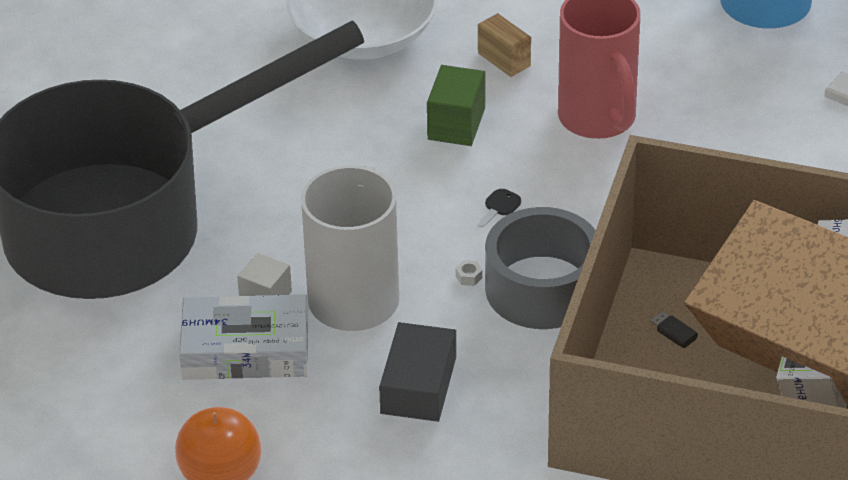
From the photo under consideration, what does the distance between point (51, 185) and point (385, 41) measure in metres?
0.342

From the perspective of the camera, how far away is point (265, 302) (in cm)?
216.9

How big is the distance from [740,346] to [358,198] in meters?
0.335

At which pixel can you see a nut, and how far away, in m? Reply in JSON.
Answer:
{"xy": [470, 268], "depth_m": 2.230}

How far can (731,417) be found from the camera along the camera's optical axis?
77.98 inches

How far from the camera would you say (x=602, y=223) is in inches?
82.61

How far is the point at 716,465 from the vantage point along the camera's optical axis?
6.628 feet

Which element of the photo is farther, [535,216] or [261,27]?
[261,27]

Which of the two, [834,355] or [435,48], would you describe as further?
[435,48]

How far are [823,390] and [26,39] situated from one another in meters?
0.856

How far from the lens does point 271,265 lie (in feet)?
7.213

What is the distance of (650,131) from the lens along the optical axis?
2358 millimetres

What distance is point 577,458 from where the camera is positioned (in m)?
2.059

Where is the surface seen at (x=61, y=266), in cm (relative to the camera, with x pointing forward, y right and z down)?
(219.6, -29.5, 2.2)

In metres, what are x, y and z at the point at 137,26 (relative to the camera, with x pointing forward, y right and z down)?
(2.477, -0.263, -0.196)

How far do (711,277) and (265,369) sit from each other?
1.186 feet

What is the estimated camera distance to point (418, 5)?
8.077 ft

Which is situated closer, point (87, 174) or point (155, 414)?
point (155, 414)
